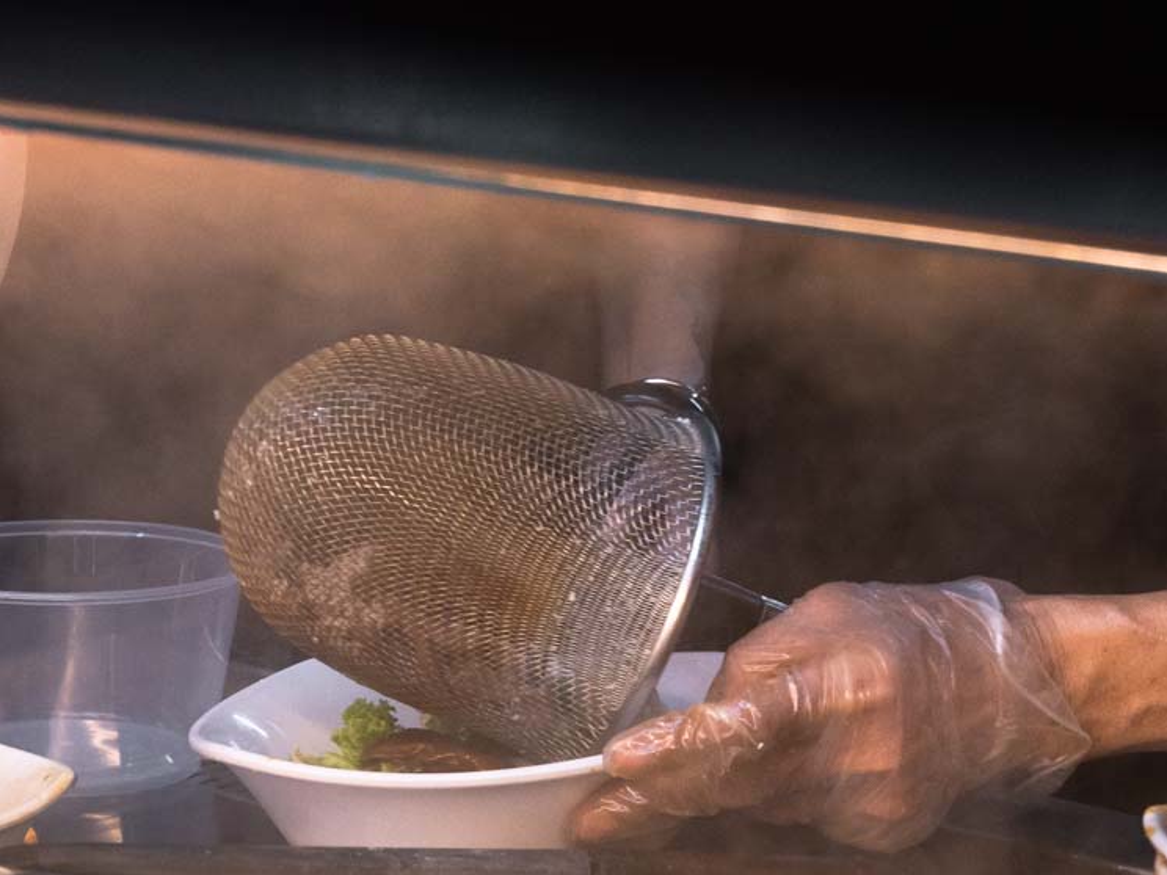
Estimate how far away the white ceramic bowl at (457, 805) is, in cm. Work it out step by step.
Endpoints: (200, 718), (687, 708)
True size ≈ 19.7 cm
Size in the image = √((687 − 200)² + (718 − 708)²) = 487 px
Focal length ≈ 5750 px
Distance from the camera = focal length × true size / size in the image = 5750 × 19.7 / 487 = 232.6 cm
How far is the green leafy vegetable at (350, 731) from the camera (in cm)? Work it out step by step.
Endpoints: (325, 767), (392, 703)
True size ≈ 3.9 cm
Size in the image = √((392 − 325)² + (767 − 703)²) = 93 px
Distance from the camera = focal length × true size / size in the image = 5750 × 3.9 / 93 = 241.1 cm
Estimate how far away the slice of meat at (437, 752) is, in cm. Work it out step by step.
Endpoints: (362, 762), (514, 762)
True size ≈ 6.2 cm
Size in the image = 514 − 362 = 152 px
Distance from the camera = focal length × true size / size in the image = 5750 × 6.2 / 152 = 234.5 cm
